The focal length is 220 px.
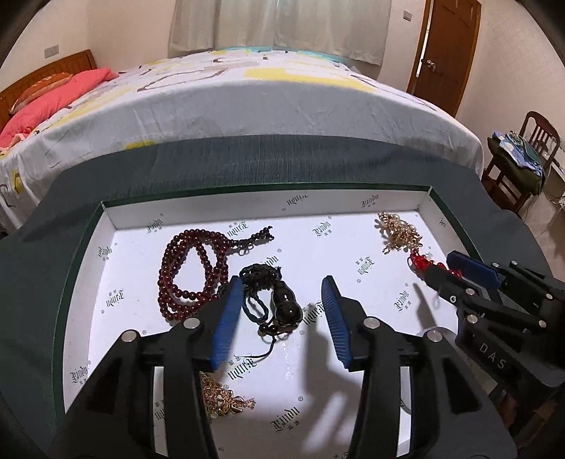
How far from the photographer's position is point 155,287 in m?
0.136

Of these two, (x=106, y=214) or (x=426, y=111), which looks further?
(x=426, y=111)

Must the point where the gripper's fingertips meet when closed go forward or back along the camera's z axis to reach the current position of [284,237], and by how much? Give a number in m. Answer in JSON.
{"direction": "forward", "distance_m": 0.045}

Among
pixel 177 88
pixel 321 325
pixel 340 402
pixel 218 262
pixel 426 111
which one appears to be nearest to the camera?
pixel 340 402

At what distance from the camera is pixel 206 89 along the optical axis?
292mm

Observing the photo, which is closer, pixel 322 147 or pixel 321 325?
pixel 321 325

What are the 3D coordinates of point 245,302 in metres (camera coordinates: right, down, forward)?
(-0.025, 0.049, 0.136)

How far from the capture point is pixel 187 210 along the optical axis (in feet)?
0.549

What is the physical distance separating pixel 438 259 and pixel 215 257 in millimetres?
203

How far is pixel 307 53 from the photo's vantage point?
3.980 feet

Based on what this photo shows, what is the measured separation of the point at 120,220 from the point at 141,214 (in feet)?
0.085

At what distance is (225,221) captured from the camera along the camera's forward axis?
181 mm

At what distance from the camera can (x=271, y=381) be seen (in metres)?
0.105

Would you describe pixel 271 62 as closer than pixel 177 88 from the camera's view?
No

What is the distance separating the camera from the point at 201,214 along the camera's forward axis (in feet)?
0.565

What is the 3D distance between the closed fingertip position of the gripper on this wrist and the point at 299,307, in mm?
18

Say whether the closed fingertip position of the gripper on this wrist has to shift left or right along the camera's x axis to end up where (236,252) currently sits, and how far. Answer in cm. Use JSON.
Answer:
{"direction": "left", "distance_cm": 3.5}

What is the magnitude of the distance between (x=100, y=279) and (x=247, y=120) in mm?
308

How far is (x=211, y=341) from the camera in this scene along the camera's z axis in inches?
2.73

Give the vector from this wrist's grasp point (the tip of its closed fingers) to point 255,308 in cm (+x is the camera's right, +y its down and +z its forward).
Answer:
(-1.8, 1.8, 0.5)

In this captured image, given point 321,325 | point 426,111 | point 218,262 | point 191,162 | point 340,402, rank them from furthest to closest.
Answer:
point 426,111, point 191,162, point 218,262, point 321,325, point 340,402

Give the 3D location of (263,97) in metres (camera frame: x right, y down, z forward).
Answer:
(-0.032, -0.213, 0.308)

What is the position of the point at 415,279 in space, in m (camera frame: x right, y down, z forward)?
(0.113, 0.043, 0.157)

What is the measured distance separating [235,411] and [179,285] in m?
0.094

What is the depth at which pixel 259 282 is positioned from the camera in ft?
0.454

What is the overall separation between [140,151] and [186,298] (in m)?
0.289

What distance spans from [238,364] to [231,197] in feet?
0.397
